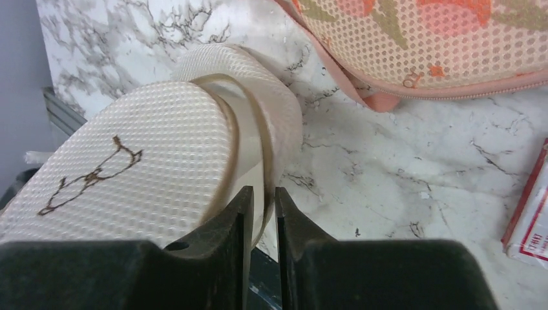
- Euclidean distance to the small red-and-white box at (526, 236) from fingertips (m): 0.147
- the bag at (452, 50) horizontal offset from tool tip (m; count right as positive): +0.083
- the bag at (452, 50) depth (m): 0.119
